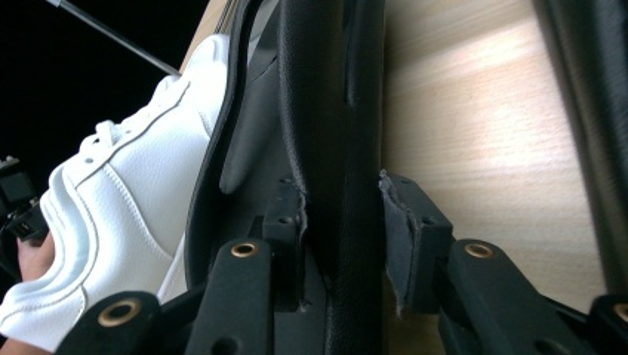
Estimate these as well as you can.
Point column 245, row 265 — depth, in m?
0.064 m.
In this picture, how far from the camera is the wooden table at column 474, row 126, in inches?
5.4 in.
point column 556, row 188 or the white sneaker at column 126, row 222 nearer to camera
Point column 556, row 188.
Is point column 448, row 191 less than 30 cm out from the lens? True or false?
True.
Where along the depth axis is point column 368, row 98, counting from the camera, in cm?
11.7 cm.
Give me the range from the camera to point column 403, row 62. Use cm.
18.0 cm.
